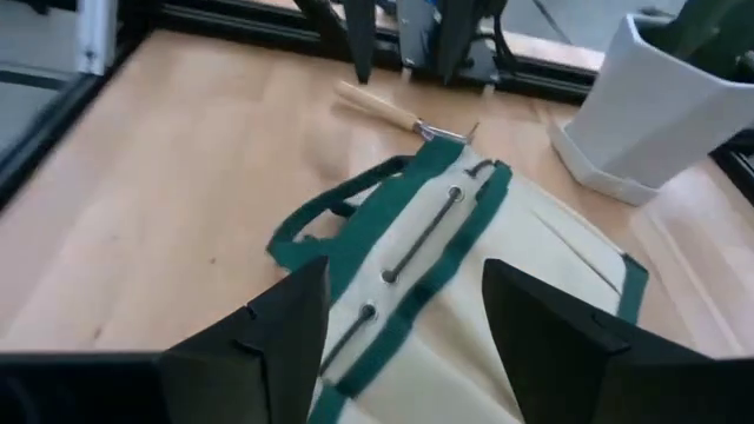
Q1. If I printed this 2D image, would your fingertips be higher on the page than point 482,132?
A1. No.

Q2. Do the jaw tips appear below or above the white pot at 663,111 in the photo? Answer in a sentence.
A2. The jaw tips appear below the white pot at 663,111 in the photo.

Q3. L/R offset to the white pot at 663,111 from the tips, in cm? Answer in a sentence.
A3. The lateral offset of the white pot at 663,111 from the gripper fingertips is 23.5 cm to the right.

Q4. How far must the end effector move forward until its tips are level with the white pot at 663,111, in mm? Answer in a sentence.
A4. Only counting the approach direction, the white pot at 663,111 is forward of the fingertip plane by 237 mm.

